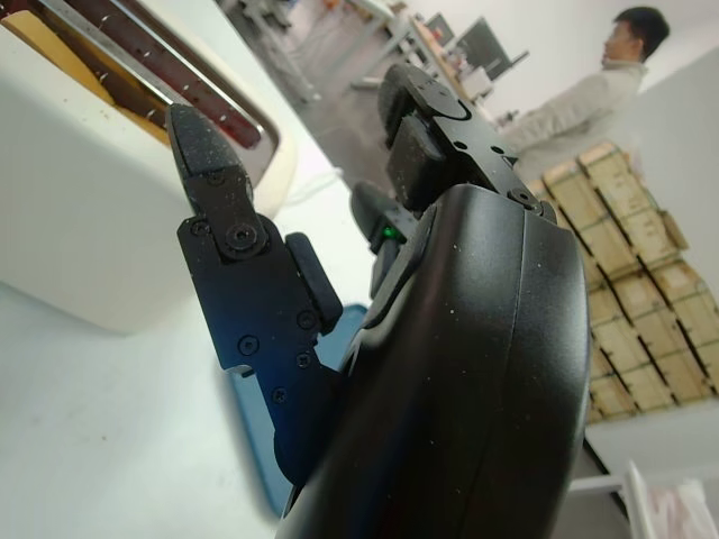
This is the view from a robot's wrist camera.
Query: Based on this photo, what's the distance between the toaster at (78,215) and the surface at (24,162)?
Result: ~0.03 metres
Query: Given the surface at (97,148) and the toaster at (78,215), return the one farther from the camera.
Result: the toaster at (78,215)
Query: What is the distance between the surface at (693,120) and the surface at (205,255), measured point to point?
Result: ~3.77 metres
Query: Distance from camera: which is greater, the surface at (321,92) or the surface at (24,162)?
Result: the surface at (321,92)
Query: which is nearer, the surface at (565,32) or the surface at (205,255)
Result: the surface at (205,255)
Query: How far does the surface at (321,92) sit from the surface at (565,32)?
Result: ~2.16 metres
